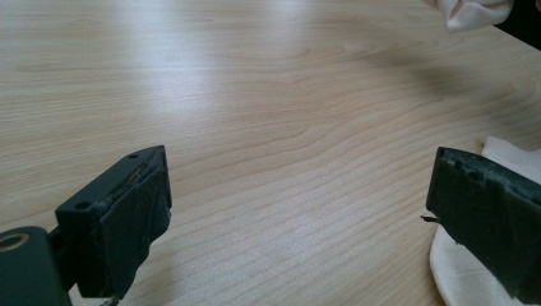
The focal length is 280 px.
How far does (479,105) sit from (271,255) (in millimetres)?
265

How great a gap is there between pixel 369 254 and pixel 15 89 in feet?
0.652

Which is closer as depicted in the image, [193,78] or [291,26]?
[193,78]

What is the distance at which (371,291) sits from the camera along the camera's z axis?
0.116 meters

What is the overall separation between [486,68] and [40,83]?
1.458ft

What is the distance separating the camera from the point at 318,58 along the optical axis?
0.254 m

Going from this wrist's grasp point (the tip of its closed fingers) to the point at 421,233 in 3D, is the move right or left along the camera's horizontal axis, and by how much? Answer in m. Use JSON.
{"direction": "right", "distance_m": 0.069}

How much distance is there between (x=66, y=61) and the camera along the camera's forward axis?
170 mm

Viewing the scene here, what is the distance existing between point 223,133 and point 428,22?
0.426 metres

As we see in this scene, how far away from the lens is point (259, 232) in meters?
0.123

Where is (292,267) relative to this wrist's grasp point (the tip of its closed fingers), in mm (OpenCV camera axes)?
(-1, 41, 3)

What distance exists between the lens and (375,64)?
273mm

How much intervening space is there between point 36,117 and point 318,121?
158mm

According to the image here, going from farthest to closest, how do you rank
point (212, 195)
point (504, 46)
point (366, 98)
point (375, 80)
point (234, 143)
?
point (504, 46)
point (375, 80)
point (366, 98)
point (234, 143)
point (212, 195)

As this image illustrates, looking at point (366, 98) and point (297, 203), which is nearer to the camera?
point (297, 203)

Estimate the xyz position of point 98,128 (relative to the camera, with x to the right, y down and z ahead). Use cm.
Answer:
(-8.8, -1.3, 14.1)

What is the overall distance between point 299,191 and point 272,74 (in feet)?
0.358

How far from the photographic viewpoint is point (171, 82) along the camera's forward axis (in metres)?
0.180

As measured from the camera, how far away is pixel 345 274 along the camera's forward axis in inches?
4.66

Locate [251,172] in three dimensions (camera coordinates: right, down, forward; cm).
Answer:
(-0.9, 1.1, 14.5)

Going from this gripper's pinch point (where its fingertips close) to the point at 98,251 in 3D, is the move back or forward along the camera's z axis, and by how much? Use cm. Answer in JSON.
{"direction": "back", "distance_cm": 5.4}

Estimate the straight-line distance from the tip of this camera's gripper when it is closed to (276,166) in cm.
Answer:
4.0

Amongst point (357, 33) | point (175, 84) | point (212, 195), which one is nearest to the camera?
point (212, 195)

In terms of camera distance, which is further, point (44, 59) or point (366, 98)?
point (366, 98)

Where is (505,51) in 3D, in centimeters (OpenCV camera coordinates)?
(35.0, -14.9, 40.5)

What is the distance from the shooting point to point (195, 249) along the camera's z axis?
0.111m

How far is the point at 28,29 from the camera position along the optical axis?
0.183 metres
